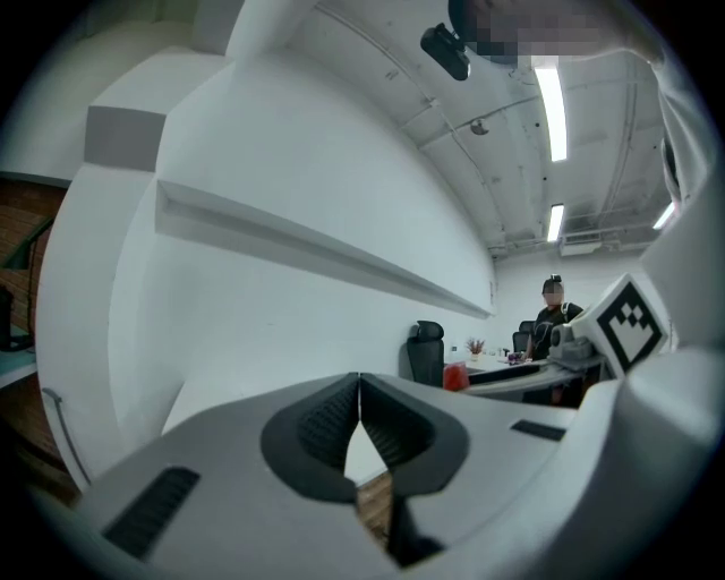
Query: Depth-wise, how much farther is point (390, 257) than point (279, 296)?
A) 0.29 m B) 0.11 m C) 0.17 m
Result: A) 0.29 m
Query: depth from camera for point (427, 214)
A) 2.16 m B) 1.48 m C) 1.01 m
Result: B) 1.48 m
Query: What's the range from the camera to point (325, 207)?
A) 0.41 m B) 0.76 m
Result: B) 0.76 m
Query: i need the depth for point (467, 238)
A) 2.34 m B) 1.20 m C) 0.62 m
Result: A) 2.34 m
Query: Not the pixel distance, the real one: how far is point (390, 257) from point (279, 296)?
A) 0.43 m B) 0.28 m C) 0.67 m D) 1.02 m
Result: C) 0.67 m
Query: Please determine whether point (484, 221) is closer to the camera than point (499, 259).
A) No B) Yes
Result: B) Yes
Query: Quick check: how far is point (325, 207) from point (467, 238)?
A) 2.42 m B) 1.65 m C) 1.13 m
Result: A) 2.42 m
